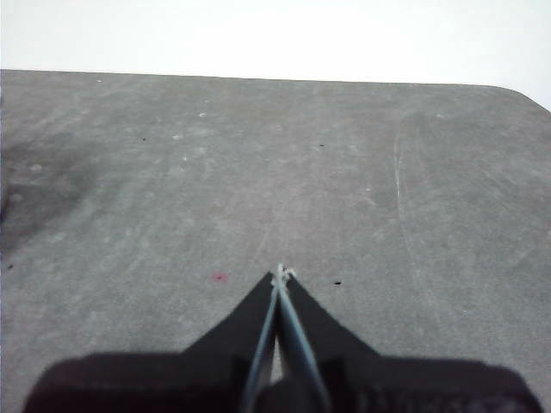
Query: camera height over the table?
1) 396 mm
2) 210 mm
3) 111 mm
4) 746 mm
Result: 2) 210 mm
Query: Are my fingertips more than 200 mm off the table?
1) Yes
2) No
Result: 2) No
